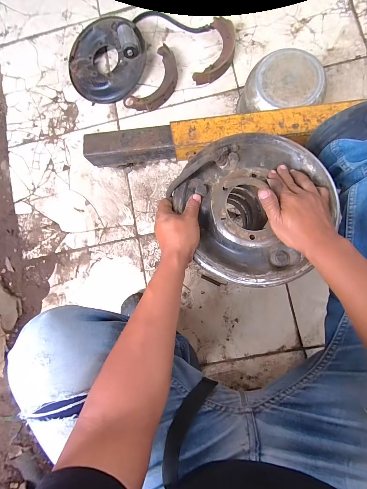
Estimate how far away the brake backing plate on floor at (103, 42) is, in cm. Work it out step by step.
Edge pixels: (107, 16), (107, 104)
True span across the line of sight ≈ 28.8 cm
Apparent span = 104 - 16 = 88 px
Focal length ≈ 230 px
Depth = focal length × true span / apparent span = 230 × 28.8 / 88 = 75.3 cm
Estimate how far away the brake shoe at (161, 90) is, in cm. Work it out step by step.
Edge pixels: (168, 47), (127, 108)
True span across the line of sight ≈ 24.3 cm
Apparent span = √((168 - 127)² + (108 - 47)²) = 73 px
Depth = focal length × true span / apparent span = 230 × 24.3 / 73 = 76.6 cm
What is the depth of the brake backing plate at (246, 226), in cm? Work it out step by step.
Edge pixels: (165, 196), (338, 196)
True span across the line of sight ≈ 28.9 cm
Apparent span = 338 - 165 = 173 px
Depth = focal length × true span / apparent span = 230 × 28.9 / 173 = 38.4 cm
